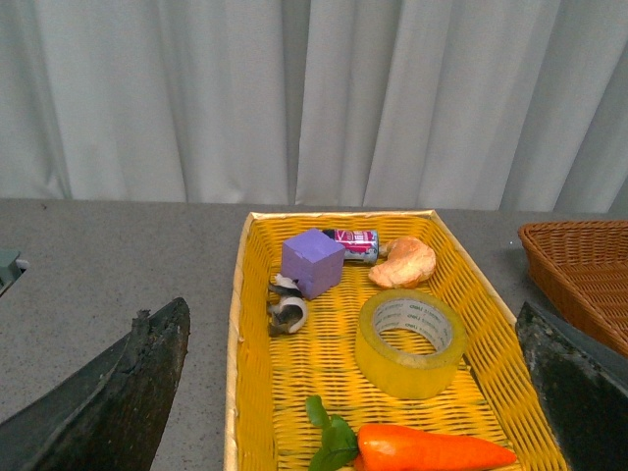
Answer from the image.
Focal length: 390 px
Relative to the end effector, the yellow basket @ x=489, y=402 falls on the right.
The up/down move of the end effector in its own frame that lines it up with the tape is 0.226 m down.
The lateral offset of the tape from the gripper fingertips is 0.078 m to the right.
The tape is at a depth of 0.367 m.
To be level with the yellow basket, the gripper must still advance 0.176 m.
